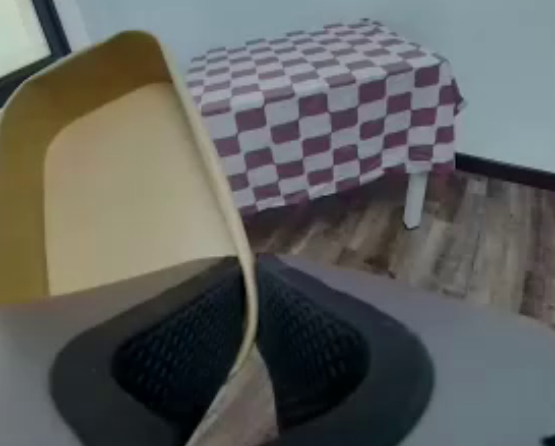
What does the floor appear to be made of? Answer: Wood or wood-look planks
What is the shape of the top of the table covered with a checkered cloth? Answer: Roughly rectangular
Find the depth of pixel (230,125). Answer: It's about 79.3 cm away.
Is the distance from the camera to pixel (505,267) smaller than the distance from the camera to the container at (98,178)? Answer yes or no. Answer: no
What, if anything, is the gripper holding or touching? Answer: The gripper is holding a tan-yellow, open container by its edge.
